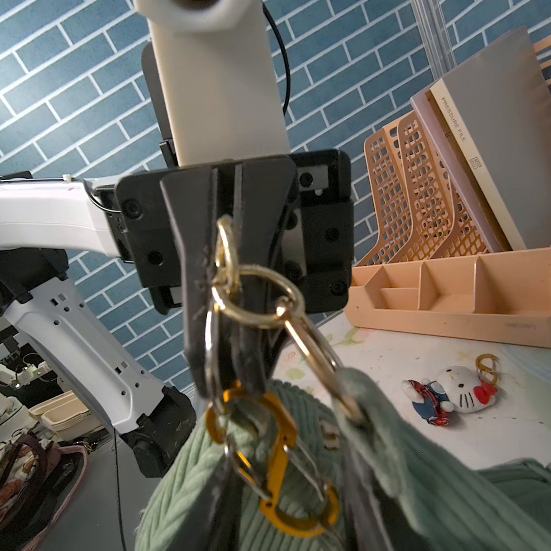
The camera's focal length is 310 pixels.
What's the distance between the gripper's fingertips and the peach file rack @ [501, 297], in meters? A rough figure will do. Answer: The fingertips are 0.44 m from the peach file rack @ [501, 297].
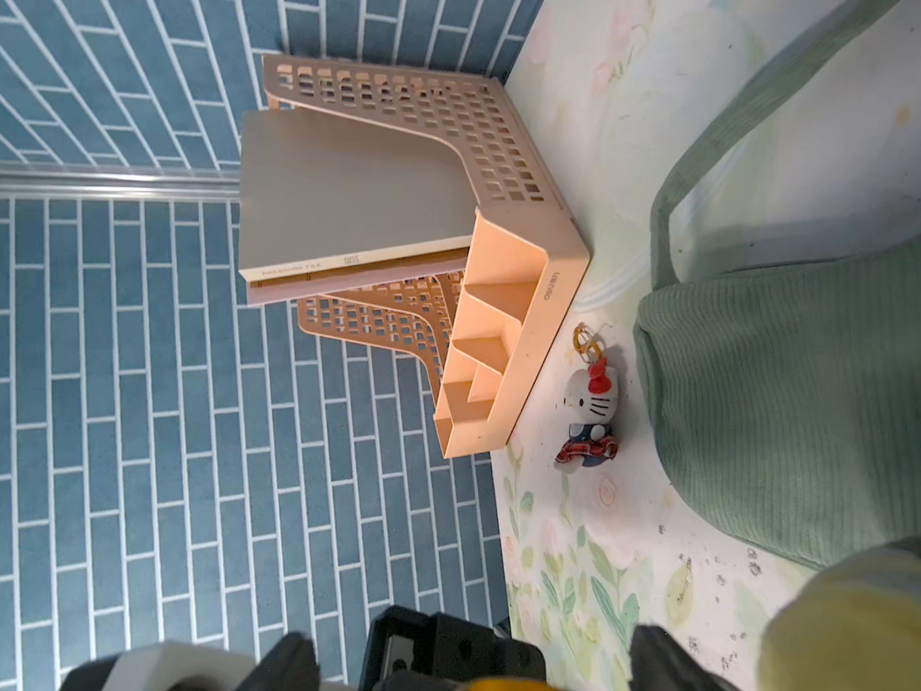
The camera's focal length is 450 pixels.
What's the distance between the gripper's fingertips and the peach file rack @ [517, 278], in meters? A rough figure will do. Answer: The fingertips are 0.41 m from the peach file rack @ [517, 278].
